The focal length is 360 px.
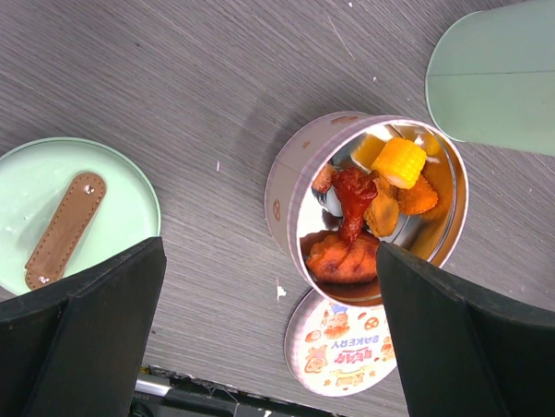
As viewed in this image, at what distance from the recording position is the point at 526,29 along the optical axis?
0.720 ft

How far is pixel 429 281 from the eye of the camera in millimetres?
100

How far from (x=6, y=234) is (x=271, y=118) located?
17.9 cm

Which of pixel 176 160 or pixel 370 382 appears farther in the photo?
pixel 370 382

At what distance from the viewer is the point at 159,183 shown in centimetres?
24.6

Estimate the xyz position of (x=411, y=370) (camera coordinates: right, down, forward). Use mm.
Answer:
(42, 50, 112)

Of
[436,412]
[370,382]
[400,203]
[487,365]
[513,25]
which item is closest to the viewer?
[487,365]

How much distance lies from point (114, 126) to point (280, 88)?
4.49 inches

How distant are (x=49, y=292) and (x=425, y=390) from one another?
0.340 ft

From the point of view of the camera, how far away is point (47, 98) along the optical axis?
0.691ft

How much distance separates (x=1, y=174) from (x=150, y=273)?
0.132 meters

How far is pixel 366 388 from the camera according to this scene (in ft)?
1.242

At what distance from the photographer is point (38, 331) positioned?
0.068m

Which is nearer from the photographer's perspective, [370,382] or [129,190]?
[129,190]

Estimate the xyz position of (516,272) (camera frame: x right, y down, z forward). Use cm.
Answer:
(26.8, 7.2, 40.3)

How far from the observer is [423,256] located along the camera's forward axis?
0.916ft

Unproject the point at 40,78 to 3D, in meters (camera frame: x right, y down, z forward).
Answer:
(-0.139, -0.076, 0.207)

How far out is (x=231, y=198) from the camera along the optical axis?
267 mm

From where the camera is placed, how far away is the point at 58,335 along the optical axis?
7.5 cm

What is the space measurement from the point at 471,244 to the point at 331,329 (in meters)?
0.172

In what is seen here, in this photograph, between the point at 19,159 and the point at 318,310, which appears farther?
the point at 318,310

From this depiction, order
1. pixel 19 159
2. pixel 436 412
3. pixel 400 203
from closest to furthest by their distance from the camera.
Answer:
pixel 436 412 → pixel 19 159 → pixel 400 203

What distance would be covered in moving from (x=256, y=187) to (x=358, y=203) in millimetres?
75
